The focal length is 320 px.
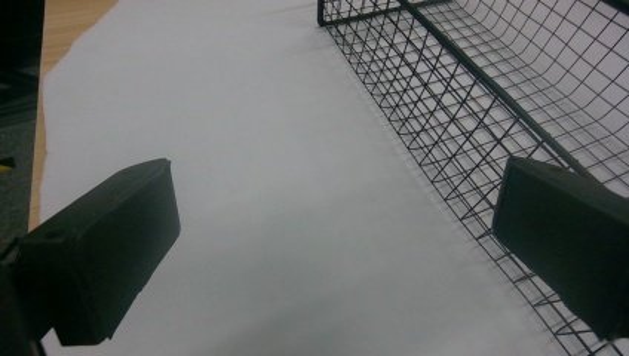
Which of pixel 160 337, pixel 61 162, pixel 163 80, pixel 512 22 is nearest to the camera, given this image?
pixel 160 337

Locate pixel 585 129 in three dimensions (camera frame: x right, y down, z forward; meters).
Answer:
(0.192, -0.035, 0.227)

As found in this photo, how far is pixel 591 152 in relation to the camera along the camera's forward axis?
216 mm

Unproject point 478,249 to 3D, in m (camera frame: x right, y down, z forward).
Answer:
(0.090, 0.040, 0.177)

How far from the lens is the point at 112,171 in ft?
0.648

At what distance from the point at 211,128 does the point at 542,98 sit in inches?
9.72

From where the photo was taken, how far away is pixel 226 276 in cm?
16.5

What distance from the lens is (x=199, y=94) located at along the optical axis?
0.777 feet

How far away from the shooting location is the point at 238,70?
25.2 cm

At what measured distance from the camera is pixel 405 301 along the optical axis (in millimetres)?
161

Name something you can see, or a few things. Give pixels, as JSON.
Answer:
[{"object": "basket", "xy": [476, 111]}]

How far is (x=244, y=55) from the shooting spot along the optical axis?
0.263 meters

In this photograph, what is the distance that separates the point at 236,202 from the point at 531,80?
0.246 m

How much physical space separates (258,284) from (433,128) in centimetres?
15.5

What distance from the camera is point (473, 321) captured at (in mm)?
157

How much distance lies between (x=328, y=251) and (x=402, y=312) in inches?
1.87

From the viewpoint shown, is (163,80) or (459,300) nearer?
(459,300)

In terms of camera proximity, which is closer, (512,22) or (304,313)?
(304,313)
